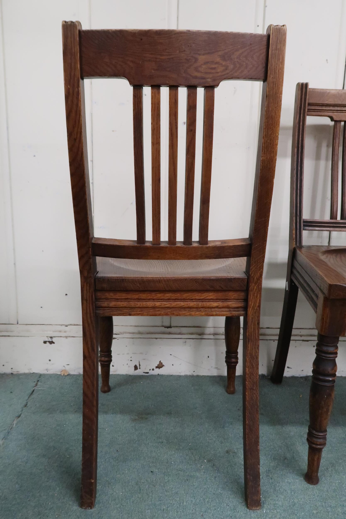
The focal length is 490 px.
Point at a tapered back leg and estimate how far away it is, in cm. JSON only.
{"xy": [285, 332], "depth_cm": 149.1}
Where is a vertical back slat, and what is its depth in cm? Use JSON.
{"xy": [190, 164], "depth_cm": 96.1}
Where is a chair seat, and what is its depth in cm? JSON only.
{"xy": [171, 274], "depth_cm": 104.7}
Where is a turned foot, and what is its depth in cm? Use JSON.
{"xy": [320, 402], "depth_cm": 109.3}
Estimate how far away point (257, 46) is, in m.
0.903
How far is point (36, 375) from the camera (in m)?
1.620
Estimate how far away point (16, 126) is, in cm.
150.1
